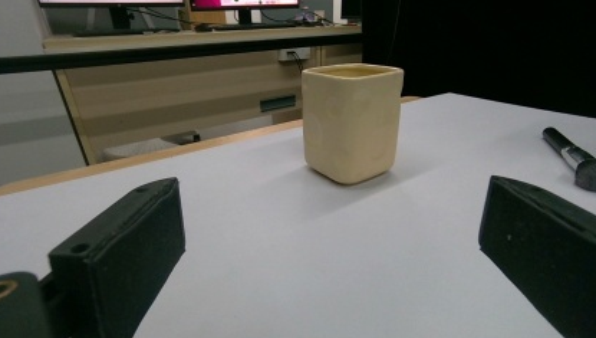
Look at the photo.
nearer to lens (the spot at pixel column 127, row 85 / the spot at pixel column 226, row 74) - The spot at pixel column 127, row 85.
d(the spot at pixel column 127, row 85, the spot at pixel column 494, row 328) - 55.7 inches.
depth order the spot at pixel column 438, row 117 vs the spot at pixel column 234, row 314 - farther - The spot at pixel column 438, row 117.
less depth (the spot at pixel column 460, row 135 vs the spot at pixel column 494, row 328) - The spot at pixel column 494, row 328.
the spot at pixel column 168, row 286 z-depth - 8.1 inches.
